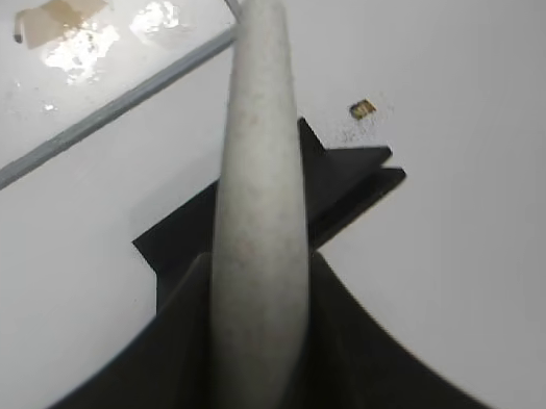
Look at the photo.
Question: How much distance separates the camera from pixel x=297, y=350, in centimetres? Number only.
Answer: 8.8

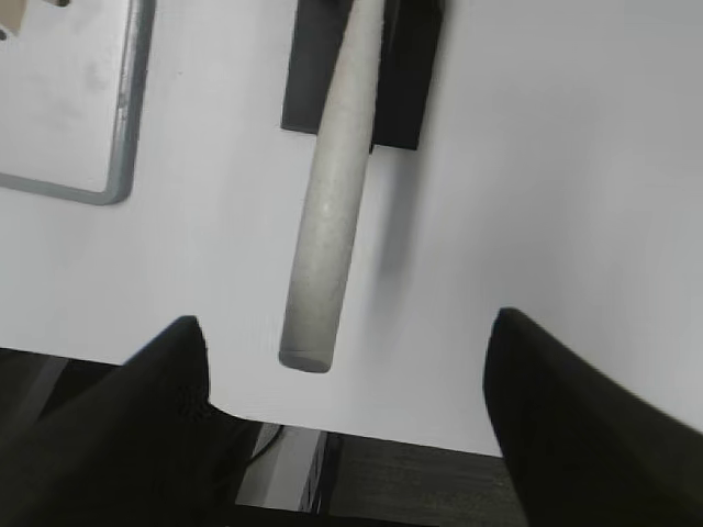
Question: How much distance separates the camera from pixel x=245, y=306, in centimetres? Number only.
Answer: 33.6

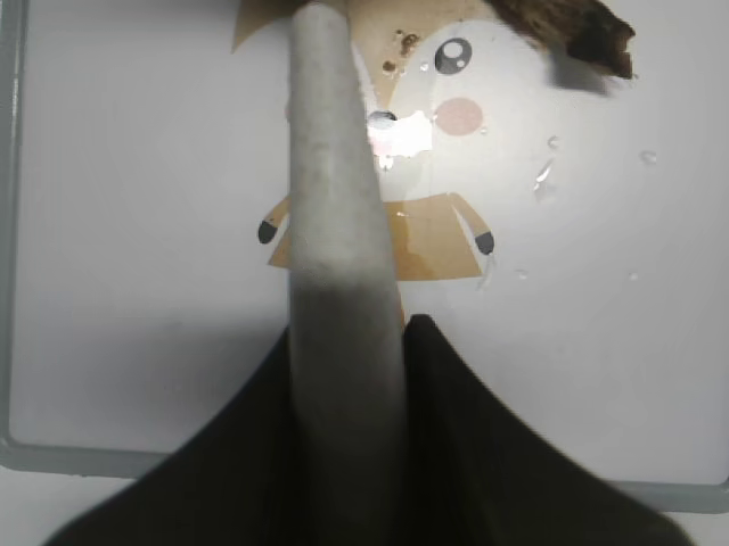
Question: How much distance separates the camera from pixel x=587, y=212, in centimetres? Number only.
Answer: 15.9

